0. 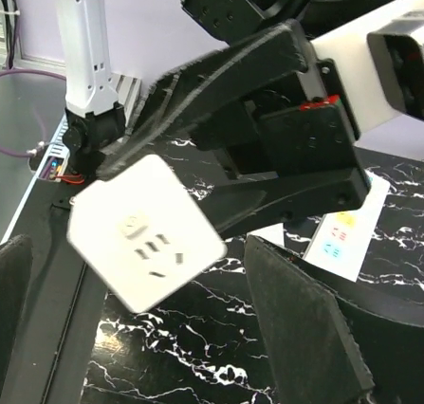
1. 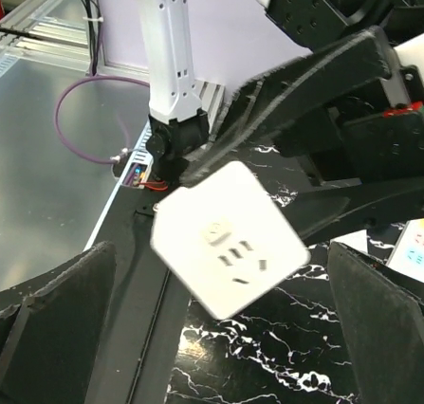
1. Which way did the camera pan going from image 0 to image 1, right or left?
Left
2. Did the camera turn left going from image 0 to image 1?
Yes
